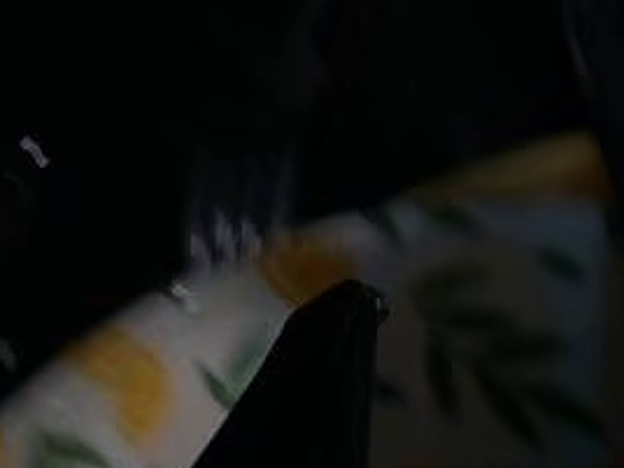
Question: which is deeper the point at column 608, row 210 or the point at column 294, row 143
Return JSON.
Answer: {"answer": "point at column 294, row 143"}

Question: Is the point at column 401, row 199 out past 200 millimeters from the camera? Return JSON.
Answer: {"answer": false}

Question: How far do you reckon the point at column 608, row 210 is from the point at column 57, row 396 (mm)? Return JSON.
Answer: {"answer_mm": 85}

